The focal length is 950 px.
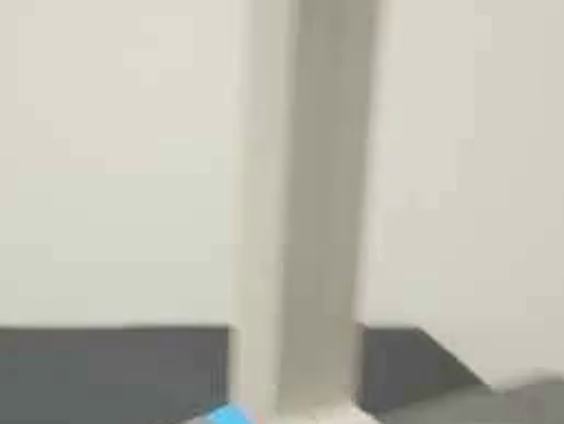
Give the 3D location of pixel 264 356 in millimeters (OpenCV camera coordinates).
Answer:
(-5, 48, 318)

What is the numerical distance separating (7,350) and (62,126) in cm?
23.4

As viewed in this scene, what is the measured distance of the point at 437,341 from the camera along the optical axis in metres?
0.999

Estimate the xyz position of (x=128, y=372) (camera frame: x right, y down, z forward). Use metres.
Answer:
(-0.131, 0.138, 0.813)

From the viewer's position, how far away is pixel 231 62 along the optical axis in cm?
95.2

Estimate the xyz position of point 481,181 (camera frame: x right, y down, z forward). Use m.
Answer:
(0.190, -0.027, 0.991)

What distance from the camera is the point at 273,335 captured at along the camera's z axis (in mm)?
316

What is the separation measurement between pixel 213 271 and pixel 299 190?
0.686 metres

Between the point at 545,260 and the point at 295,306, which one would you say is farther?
the point at 545,260

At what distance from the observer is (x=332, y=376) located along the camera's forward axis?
0.332 metres

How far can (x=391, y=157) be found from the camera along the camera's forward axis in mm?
980

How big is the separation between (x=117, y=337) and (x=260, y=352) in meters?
0.604

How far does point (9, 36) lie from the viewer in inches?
36.18

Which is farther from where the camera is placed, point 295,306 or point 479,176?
point 479,176

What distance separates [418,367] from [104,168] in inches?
14.28

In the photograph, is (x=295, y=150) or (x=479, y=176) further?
(x=479, y=176)

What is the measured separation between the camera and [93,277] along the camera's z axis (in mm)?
979

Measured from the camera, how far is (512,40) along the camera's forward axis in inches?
38.01

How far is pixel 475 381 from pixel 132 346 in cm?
31.5

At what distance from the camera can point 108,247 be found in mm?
974

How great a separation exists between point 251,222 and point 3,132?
2.216 feet
